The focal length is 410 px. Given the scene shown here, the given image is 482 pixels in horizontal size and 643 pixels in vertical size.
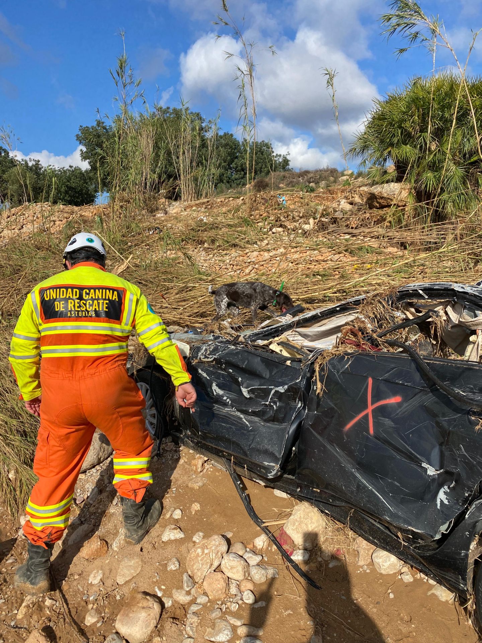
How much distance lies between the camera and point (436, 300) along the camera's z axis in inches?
100

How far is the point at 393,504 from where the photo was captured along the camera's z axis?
5.60ft

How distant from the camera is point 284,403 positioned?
2.24 meters

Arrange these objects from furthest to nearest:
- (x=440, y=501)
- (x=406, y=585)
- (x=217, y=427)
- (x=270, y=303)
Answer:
(x=270, y=303), (x=217, y=427), (x=406, y=585), (x=440, y=501)

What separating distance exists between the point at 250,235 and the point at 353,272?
263 cm

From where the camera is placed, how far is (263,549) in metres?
2.30

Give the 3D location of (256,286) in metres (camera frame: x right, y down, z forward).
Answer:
(0.18, -0.41, 4.71)

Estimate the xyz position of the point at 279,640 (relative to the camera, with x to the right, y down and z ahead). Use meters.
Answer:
(0.17, 1.42, 1.81)

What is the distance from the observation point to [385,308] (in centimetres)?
257

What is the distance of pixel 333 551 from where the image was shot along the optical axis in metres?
2.21

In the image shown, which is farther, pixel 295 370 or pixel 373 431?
pixel 295 370

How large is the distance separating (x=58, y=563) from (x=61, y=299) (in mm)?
1618

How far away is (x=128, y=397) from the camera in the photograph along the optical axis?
7.32 feet

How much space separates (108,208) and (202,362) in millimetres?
5750

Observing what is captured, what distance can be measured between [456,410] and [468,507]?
0.37m

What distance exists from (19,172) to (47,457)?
614 centimetres

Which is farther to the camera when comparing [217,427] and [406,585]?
[217,427]

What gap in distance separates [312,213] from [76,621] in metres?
7.48

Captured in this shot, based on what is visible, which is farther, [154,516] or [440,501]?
[154,516]

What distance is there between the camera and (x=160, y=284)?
5.34m

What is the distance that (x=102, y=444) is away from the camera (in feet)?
10.3

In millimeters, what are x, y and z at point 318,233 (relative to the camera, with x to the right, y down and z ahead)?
(1408, -1596, 7352)

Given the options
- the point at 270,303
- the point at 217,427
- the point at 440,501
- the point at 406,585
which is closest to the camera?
the point at 440,501
